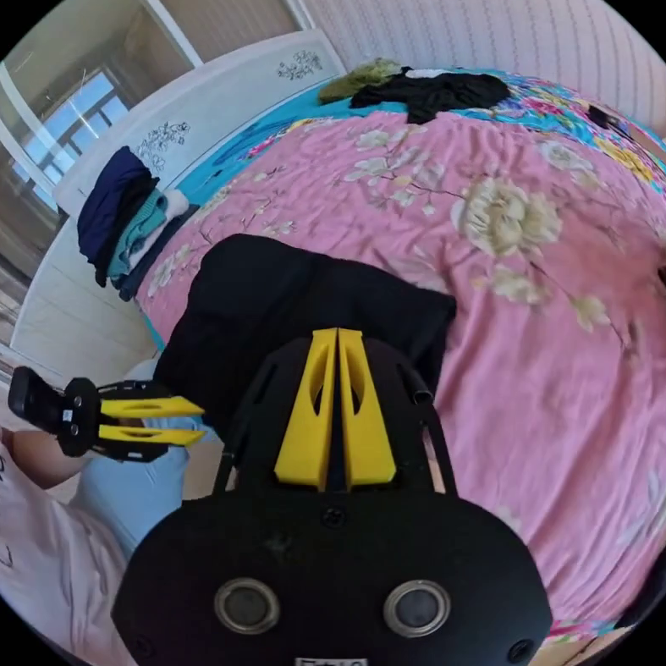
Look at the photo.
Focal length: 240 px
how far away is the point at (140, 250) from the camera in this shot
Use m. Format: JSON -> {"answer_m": 0.530}
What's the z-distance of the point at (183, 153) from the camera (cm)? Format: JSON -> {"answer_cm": 80.1}
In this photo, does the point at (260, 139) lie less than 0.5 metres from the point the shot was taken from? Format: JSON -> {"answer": false}
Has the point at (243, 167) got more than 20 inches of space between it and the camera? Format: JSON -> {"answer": true}
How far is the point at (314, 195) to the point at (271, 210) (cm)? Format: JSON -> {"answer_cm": 9.4}
